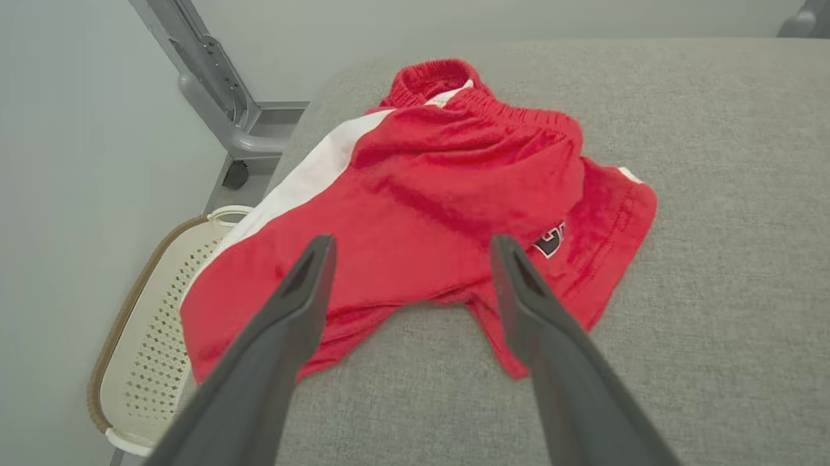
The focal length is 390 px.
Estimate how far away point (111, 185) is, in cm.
49.6
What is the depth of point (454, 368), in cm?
20.2
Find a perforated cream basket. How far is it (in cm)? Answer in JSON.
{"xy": [156, 332], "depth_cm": 53.6}
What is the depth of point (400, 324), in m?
0.22
